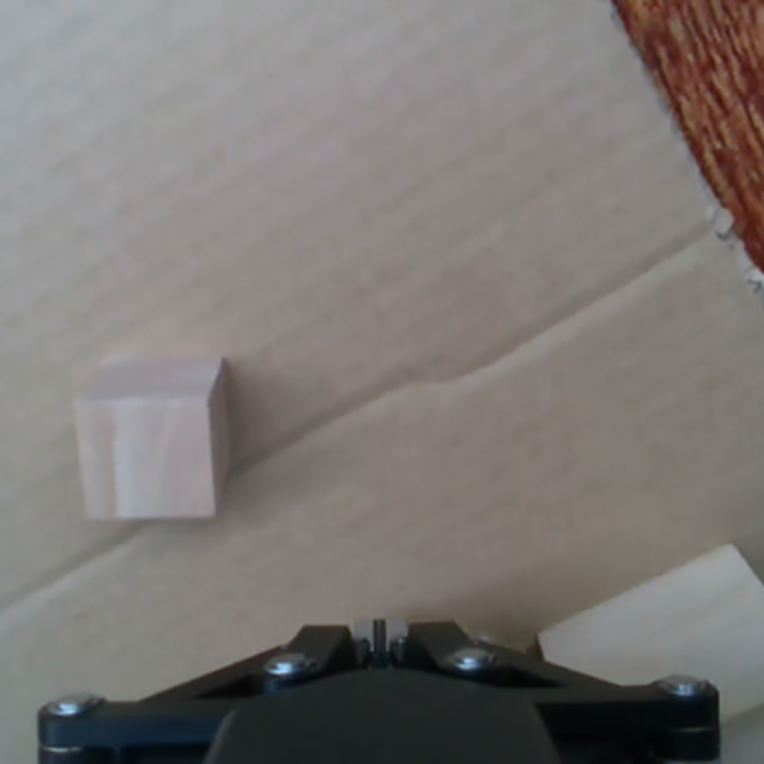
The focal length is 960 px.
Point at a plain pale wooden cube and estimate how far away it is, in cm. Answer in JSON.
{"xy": [151, 425], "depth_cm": 21.8}
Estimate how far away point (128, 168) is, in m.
0.228
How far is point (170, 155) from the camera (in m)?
0.228
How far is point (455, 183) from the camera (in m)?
0.233
